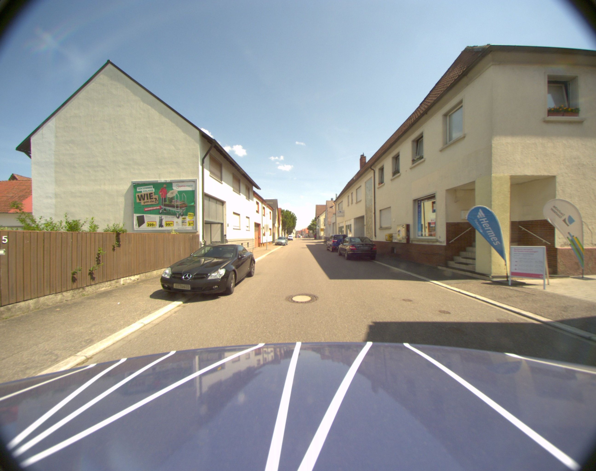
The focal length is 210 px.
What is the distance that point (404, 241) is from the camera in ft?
37.0

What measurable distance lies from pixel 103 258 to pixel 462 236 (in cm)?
1224

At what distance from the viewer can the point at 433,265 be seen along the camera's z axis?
30.5 feet

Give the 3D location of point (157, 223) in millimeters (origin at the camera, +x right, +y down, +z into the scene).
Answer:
(-7700, -795, 11393)

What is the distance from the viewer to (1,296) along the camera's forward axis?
3.78 m

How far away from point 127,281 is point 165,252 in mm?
2022

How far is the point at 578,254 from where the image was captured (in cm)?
621

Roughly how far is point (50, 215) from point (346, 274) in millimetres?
16755

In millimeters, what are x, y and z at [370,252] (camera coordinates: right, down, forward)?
(4109, 867, 12055)

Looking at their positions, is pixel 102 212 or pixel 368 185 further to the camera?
pixel 368 185

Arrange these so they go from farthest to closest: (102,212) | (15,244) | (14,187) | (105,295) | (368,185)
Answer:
1. (14,187)
2. (368,185)
3. (102,212)
4. (105,295)
5. (15,244)

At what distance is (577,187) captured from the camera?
651 centimetres

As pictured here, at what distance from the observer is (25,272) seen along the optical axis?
4.13 metres

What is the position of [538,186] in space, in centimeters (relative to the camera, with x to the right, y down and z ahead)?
(798, -170, 697)

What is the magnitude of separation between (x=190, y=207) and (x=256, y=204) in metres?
13.6

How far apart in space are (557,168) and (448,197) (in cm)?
285

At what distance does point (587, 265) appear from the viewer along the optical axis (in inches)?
258

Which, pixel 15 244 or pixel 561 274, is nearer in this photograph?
pixel 15 244

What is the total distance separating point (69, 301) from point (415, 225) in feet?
43.0

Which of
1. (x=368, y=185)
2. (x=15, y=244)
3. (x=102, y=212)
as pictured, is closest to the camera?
(x=15, y=244)

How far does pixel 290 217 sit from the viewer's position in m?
49.3

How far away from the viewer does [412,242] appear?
10873 millimetres

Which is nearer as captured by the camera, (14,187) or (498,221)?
(498,221)
